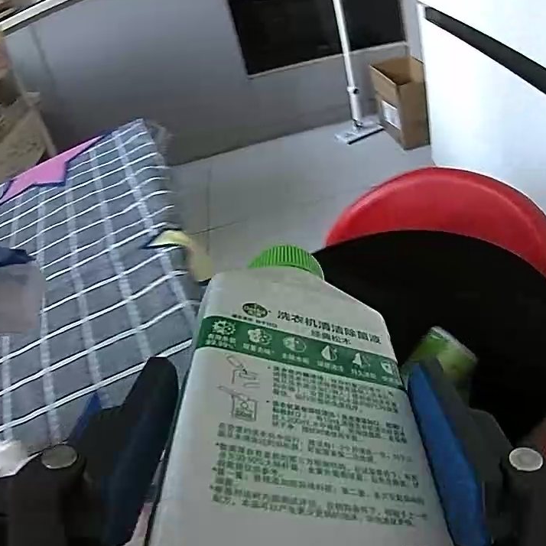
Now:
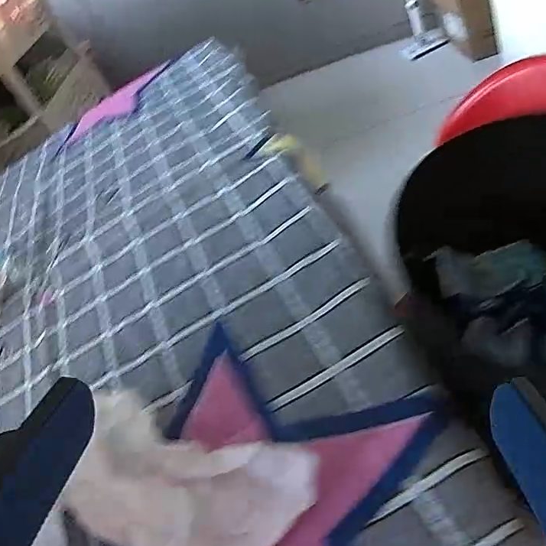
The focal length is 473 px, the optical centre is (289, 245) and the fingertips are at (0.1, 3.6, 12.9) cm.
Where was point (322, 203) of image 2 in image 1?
[199, 298]
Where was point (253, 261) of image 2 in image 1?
[132, 343]
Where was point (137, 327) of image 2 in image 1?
[30, 388]
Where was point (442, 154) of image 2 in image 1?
[327, 254]
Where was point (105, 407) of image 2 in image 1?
out of view
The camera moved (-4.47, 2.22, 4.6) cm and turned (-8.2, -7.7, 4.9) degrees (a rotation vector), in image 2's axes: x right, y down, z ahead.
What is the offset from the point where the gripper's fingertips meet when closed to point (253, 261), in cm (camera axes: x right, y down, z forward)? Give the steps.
Same point in image 1: (132, 343)
Lens distortion: too large to triangulate
Depth by eye: about 31.5 cm
Right of the camera = (x - centre x) * depth / focal length = (253 - 289) * 31.5 / 473 = -2.4 cm
Down from the camera = (y - centre y) * depth / focal length = (261 - 245) * 31.5 / 473 = 1.1 cm
From the fingertips = (right, down, depth) - fingertips = (-2.4, 1.1, 31.5) - (0.1, 3.6, 12.9) = (-2.5, -2.5, 18.6) cm
Is that point where the fingertips would close? no
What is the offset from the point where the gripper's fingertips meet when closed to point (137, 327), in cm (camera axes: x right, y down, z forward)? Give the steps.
Same point in image 1: (30, 388)
Lens distortion: too large to triangulate
Depth by eye: about 31.2 cm
Right of the camera: about -10.6 cm
Down from the camera: about 5.7 cm
From the fingertips = (right, down, depth) - fingertips = (-10.6, 5.7, 31.2) - (0.1, 3.6, 12.9) = (-10.7, 2.1, 18.3) cm
Is that point where the fingertips would close? no
